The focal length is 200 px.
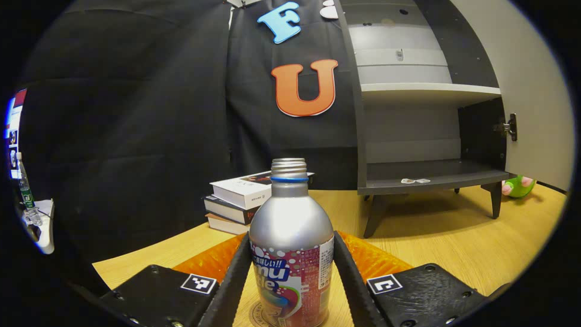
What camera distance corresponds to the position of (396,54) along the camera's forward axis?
0.456m

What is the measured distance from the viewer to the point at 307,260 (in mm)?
98

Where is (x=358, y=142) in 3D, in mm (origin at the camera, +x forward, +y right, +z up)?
(319, 119, 40)

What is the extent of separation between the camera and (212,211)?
465mm

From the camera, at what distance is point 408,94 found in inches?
11.65

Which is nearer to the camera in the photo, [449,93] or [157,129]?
[449,93]

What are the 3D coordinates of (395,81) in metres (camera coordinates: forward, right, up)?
(0.481, 0.325, 0.284)

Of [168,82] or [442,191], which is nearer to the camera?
[442,191]

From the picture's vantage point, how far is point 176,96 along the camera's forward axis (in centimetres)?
66.9

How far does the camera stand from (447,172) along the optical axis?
1.066ft

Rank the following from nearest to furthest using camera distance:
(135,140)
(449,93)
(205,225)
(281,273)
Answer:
(281,273) → (449,93) → (205,225) → (135,140)

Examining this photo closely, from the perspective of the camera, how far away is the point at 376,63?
48.7 cm

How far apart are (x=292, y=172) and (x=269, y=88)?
0.813 meters

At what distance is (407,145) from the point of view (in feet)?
1.652

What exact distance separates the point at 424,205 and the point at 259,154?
2.367 ft

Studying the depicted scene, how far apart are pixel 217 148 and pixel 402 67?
827 millimetres

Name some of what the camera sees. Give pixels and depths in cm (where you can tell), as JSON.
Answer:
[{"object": "round brown cork coaster", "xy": [259, 318]}, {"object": "red-and-white printed label", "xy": [291, 250], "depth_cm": 9.6}, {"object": "light wooden table", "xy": [455, 238]}]

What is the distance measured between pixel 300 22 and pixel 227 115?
0.669 m
